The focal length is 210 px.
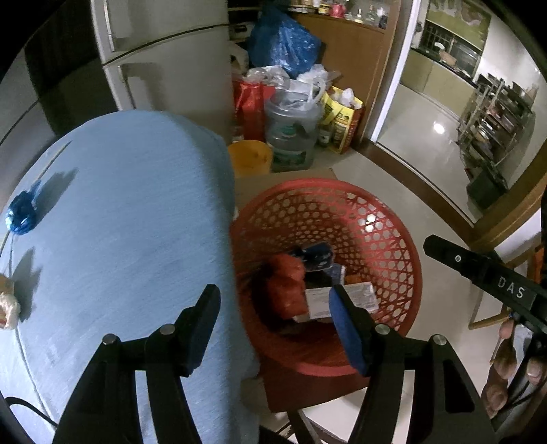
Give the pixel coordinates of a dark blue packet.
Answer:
(316,256)

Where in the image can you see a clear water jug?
(291, 137)

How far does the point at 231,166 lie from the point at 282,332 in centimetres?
25.6

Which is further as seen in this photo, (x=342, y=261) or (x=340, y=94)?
(x=340, y=94)

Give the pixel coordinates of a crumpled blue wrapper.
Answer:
(22, 212)

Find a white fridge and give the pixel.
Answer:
(164, 58)

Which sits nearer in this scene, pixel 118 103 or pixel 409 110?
pixel 118 103

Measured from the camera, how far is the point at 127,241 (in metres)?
0.169

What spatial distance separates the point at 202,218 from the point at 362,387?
350 millimetres

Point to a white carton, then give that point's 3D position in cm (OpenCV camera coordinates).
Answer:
(319, 303), at (6.2, 9.2, 26.3)

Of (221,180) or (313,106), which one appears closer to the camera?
(221,180)

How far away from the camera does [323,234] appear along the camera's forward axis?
0.352 meters

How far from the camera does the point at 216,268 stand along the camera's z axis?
160 mm

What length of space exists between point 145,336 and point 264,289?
18.0 centimetres

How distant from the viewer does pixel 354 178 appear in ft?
3.473

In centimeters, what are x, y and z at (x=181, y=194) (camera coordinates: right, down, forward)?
(-9.3, -3.9, 19.6)

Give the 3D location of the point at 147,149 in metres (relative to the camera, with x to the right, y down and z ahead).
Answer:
(-0.176, -0.118, 0.239)

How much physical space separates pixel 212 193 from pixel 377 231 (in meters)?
0.233

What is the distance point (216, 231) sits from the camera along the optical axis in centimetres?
17.7

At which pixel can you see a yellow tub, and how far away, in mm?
(250, 157), 862 mm

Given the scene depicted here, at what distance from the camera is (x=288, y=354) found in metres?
0.180

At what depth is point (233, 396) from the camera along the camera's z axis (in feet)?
0.383

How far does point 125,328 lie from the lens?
131 mm
